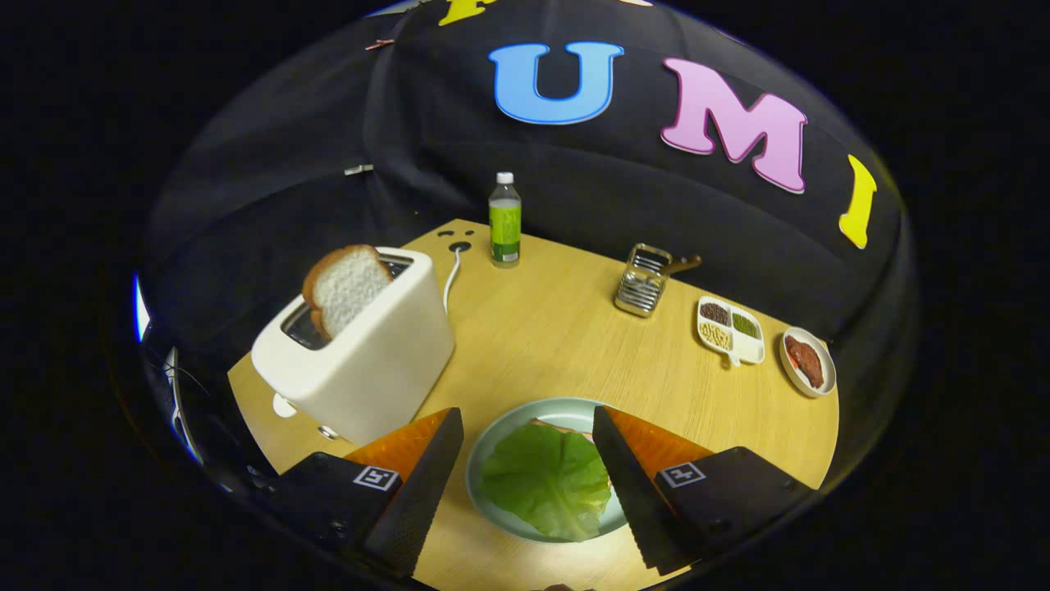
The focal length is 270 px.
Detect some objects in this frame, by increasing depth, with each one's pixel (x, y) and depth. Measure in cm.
1. white toaster: [365, 383], 18.5 cm
2. bread slice: [340, 286], 19.0 cm
3. green lettuce leaf: [556, 482], 20.5 cm
4. light green plate: [575, 414], 28.3 cm
5. white divided dish: [744, 348], 36.5 cm
6. metal container: [642, 283], 42.2 cm
7. green plastic bottle: [504, 203], 46.4 cm

